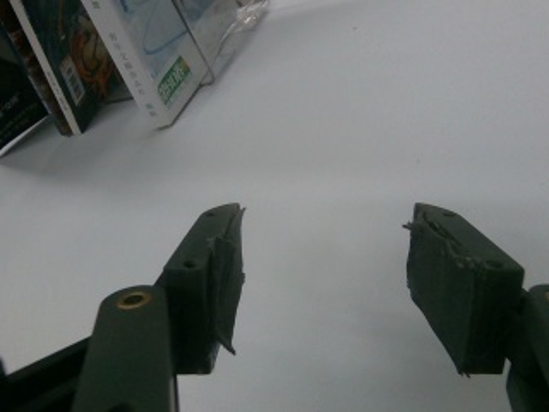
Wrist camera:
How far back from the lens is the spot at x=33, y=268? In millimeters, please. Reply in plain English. The spot at x=33, y=268 lies at roughly 230 millimeters from the camera.
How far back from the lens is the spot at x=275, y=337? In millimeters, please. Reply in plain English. The spot at x=275, y=337 lies at roughly 138 millimeters from the camera.
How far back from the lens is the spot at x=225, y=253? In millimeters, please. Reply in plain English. The spot at x=225, y=253 lies at roughly 84 millimeters from the camera.
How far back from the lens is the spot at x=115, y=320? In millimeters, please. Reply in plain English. The spot at x=115, y=320 lies at roughly 63 millimeters from the camera.
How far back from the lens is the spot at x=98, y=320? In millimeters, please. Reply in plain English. The spot at x=98, y=320 lies at roughly 64 millimeters from the camera.
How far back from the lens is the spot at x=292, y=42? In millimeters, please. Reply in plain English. The spot at x=292, y=42 lies at roughly 309 millimeters from the camera.
